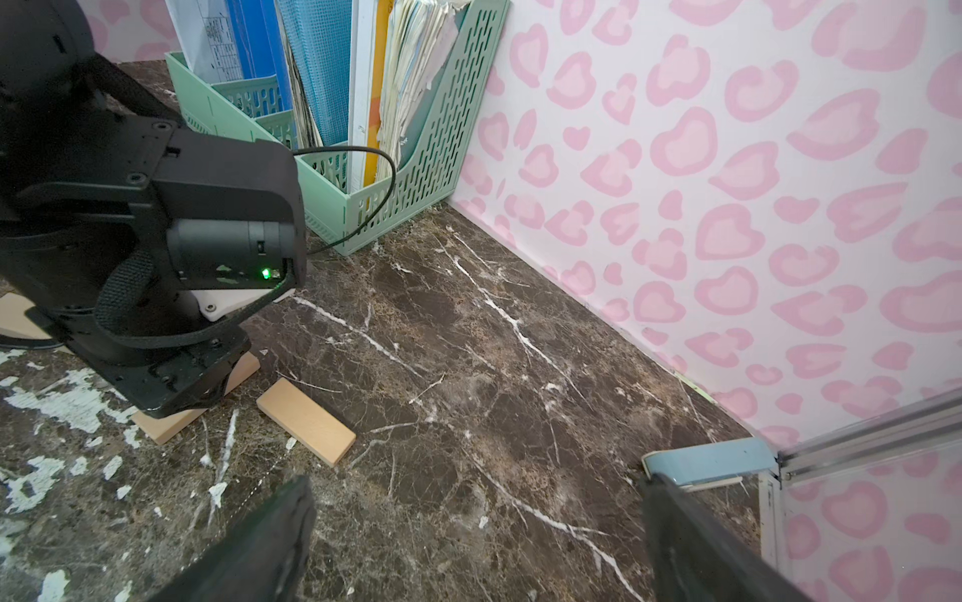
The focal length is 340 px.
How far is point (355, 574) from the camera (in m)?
0.267
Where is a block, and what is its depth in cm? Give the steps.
Pixel: (285, 404)
Opposite edges: (268, 389), (345, 452)
Size in pixels = √((345 - 268)² + (452 - 389)²) = 99 px
Real size ≈ 9.2 cm
Distance from the camera = focal length × real size / size in pixels = 340 × 9.2 / 99 = 31.6 cm
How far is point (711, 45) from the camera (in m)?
0.357
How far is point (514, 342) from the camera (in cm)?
45.5
